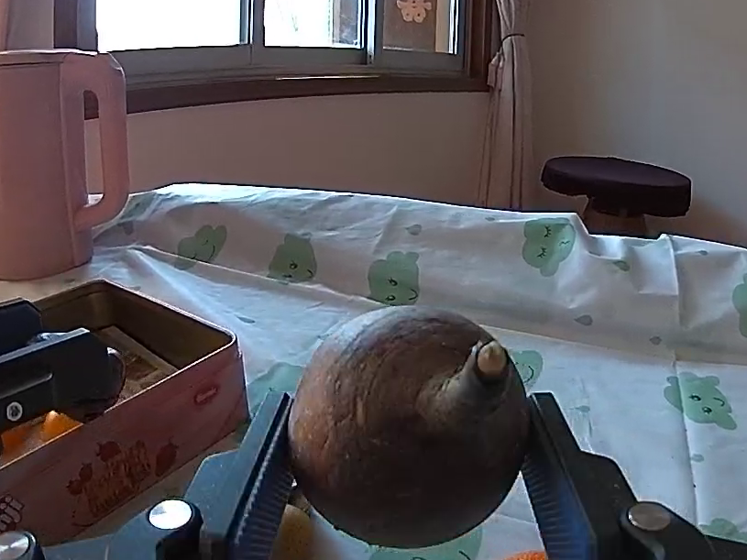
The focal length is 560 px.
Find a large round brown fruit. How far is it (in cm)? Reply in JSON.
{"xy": [410, 416], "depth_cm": 9.1}
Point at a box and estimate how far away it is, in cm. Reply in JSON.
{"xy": [59, 487], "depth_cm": 18.6}
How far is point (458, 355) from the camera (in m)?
0.10
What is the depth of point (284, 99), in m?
1.59
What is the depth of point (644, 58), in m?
2.23
